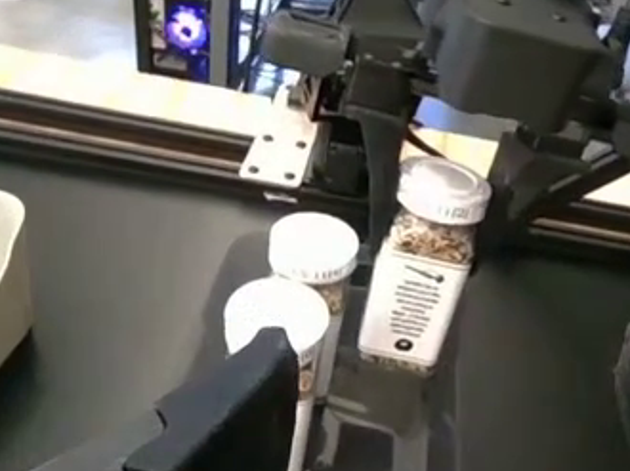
real length of the white-lidded spice jar at pixel [420, 271] = 11.2 cm
the white-lidded spice jar at pixel [420, 271] grip opening = 4.3 cm
the white lid at pixel [441, 187] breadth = 4.1 cm
